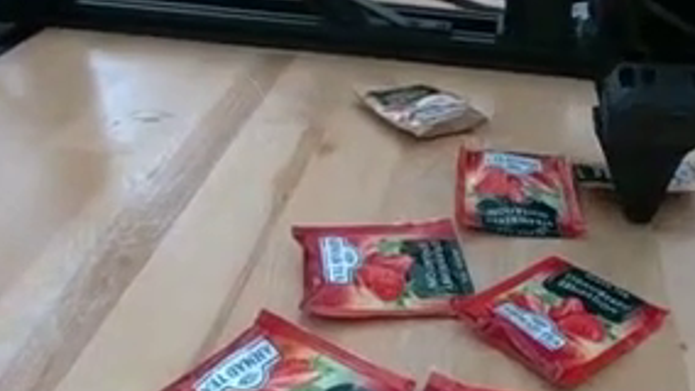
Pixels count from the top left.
Question: For this image, determine the depth of the spot at x=152, y=62.
Answer: 580 millimeters

Question: how far between the spot at x=152, y=62 and the spot at x=676, y=86
Answer: 366 millimeters

Question: What's the depth to the spot at x=15, y=353?
Answer: 316 millimeters

